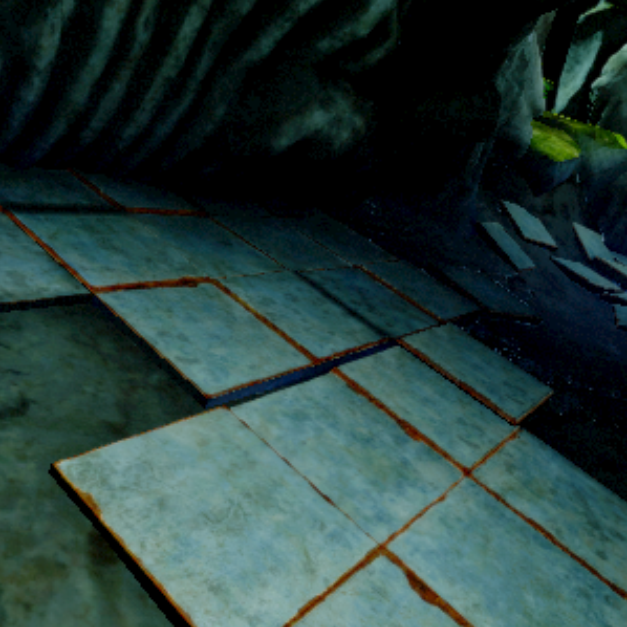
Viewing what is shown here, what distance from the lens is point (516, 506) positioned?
2940 millimetres

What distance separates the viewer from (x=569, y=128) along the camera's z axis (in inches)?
449

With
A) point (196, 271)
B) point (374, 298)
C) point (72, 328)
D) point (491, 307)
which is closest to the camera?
point (72, 328)

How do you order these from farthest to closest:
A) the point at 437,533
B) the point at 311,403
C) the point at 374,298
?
the point at 374,298
the point at 311,403
the point at 437,533

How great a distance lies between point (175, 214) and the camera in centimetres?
438

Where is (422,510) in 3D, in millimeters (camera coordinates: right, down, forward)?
(417, 750, 2665)

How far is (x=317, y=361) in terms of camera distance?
131 inches

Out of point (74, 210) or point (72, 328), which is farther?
point (74, 210)

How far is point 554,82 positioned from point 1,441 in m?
15.3

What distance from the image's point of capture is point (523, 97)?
31.0 feet

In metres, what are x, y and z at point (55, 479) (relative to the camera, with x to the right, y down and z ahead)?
(-0.78, 0.49, 2.02)

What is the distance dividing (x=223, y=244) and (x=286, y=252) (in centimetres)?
53

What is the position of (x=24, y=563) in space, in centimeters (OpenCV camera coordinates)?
(-75, 64, 174)

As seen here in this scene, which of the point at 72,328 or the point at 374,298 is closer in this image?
the point at 72,328

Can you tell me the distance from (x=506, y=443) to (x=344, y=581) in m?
1.57

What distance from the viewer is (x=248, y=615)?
1868mm

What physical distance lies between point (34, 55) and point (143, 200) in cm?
122

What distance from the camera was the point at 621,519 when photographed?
324 cm

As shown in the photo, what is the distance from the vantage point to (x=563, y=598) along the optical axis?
2.55m

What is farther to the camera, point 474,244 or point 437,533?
point 474,244

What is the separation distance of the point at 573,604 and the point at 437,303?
2668mm

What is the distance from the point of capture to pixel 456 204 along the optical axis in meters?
8.36

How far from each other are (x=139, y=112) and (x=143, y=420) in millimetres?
2176
